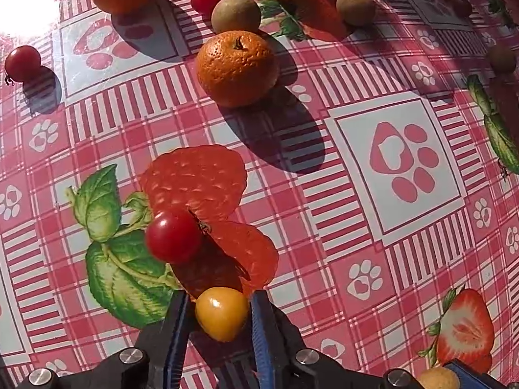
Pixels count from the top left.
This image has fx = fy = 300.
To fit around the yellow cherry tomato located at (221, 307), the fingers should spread 2 cm.
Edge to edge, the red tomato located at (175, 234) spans 2 cm.
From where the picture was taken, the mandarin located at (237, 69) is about 11 cm away.
